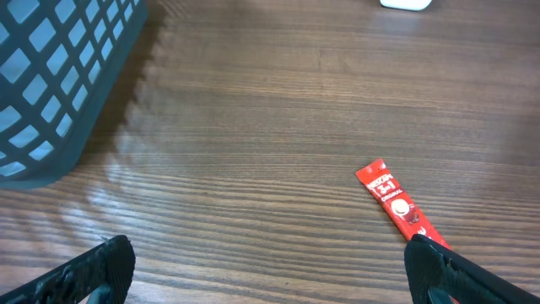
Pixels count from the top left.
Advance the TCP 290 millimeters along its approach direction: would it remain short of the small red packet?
No.
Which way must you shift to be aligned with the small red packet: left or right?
Right.
